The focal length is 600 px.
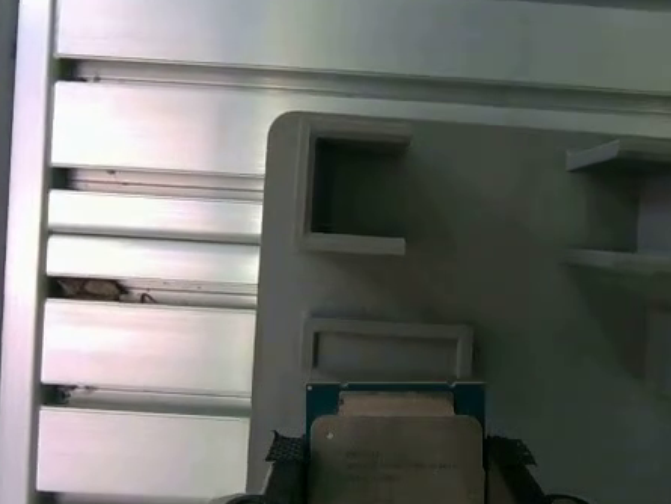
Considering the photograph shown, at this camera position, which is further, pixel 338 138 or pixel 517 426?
pixel 517 426

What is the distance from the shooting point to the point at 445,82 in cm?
21.5

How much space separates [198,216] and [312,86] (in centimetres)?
6.3

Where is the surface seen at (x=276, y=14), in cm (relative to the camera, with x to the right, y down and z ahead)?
(-2.1, -8.7, 21.5)

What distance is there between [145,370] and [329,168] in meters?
0.10

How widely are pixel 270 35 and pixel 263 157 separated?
45mm

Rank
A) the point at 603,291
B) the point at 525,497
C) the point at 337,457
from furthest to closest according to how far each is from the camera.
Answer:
the point at 603,291
the point at 337,457
the point at 525,497

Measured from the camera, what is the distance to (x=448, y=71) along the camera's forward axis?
0.704 feet

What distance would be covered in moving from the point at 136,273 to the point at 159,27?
9.0 centimetres

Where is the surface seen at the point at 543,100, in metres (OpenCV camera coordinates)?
(0.077, -0.056, 0.215)

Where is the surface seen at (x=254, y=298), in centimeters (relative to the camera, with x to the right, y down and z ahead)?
(-2.9, 1.7, 22.0)

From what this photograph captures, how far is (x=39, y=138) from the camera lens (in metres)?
0.22

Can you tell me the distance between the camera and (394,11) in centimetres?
21.4

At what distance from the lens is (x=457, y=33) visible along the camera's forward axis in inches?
8.43

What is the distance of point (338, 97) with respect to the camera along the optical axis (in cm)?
21.6

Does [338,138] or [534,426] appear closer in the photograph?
[338,138]

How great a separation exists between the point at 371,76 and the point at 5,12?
0.14 meters

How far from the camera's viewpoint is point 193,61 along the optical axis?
217mm

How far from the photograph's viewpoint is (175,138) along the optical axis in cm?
21.8

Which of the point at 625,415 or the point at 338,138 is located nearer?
the point at 338,138

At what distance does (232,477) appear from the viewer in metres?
0.22

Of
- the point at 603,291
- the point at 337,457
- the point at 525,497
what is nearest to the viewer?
the point at 525,497

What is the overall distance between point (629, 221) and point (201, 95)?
161mm
